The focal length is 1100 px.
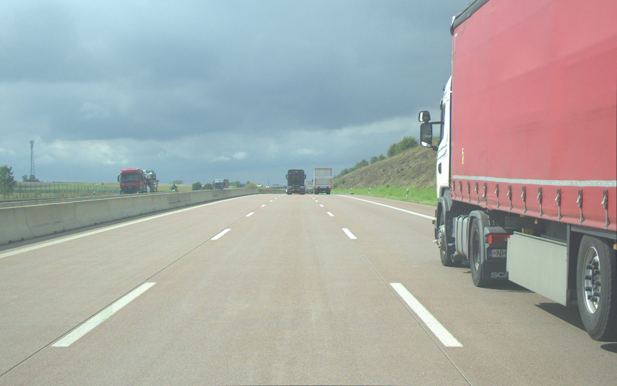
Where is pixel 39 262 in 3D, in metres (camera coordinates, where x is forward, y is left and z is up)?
(19.45, 4.71, -1.29)

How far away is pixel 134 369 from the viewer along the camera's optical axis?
28.8ft

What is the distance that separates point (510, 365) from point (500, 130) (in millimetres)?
5553

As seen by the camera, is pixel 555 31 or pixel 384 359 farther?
pixel 555 31

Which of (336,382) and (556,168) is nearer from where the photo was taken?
(336,382)

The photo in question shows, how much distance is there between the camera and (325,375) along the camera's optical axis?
8549 mm

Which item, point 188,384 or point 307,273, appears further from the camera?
point 307,273

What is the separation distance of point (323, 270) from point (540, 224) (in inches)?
250

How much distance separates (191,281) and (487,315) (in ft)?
17.6

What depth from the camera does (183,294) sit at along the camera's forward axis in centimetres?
1433

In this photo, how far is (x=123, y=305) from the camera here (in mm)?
13096

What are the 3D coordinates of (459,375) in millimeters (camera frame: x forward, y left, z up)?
(8594, -1195, -1444)

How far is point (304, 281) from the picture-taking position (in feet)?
53.3

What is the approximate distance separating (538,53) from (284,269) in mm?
7642

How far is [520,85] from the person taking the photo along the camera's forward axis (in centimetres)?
1274

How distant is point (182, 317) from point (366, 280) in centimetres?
496

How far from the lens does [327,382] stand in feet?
27.5

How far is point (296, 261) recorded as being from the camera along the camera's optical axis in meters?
20.0

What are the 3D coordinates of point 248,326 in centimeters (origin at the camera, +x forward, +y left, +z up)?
(1137, 59, -140)

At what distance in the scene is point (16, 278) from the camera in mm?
16566

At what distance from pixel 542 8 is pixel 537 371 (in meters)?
4.66

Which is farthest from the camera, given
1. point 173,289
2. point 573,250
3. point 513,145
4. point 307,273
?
point 307,273

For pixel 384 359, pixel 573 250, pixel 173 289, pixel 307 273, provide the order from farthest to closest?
pixel 307 273 > pixel 173 289 > pixel 573 250 > pixel 384 359
